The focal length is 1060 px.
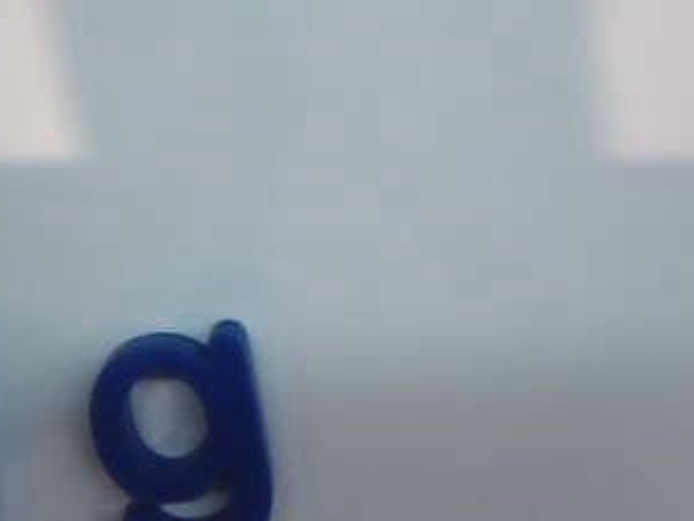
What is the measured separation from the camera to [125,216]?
0.485 feet

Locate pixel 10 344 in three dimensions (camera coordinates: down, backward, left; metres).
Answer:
(0.012, -0.151, 0.048)

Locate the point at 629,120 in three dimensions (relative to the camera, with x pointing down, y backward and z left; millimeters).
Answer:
(-19, -148, -39)

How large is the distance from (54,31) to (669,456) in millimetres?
107

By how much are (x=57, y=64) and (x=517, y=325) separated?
74 millimetres

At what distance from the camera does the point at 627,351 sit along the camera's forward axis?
155 mm

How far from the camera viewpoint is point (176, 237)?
0.488 ft

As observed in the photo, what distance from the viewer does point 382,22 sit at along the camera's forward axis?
0.470 feet

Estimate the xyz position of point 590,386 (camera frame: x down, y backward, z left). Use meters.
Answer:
(0.018, -0.156, -0.035)

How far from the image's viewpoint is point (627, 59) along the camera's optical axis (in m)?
0.146

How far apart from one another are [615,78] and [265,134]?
0.049 m

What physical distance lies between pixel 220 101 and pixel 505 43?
0.131 ft

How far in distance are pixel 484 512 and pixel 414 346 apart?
0.028m

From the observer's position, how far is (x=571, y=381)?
156 millimetres

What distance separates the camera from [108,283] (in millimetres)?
150

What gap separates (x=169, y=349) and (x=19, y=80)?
0.139 ft

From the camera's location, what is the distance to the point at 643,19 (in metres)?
0.145

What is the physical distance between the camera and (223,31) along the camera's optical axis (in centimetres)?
14.3
